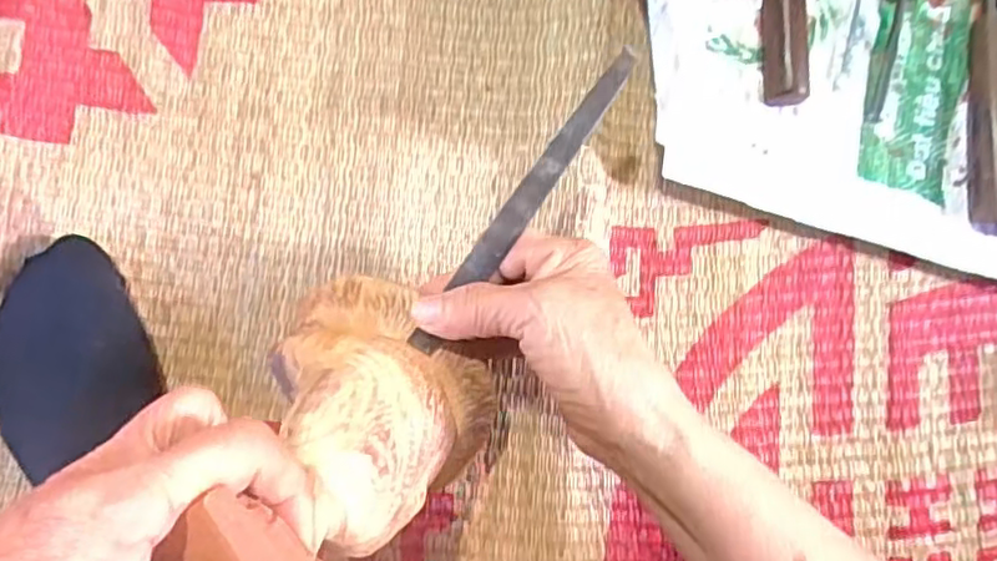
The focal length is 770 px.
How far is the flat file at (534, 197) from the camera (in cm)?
34.6
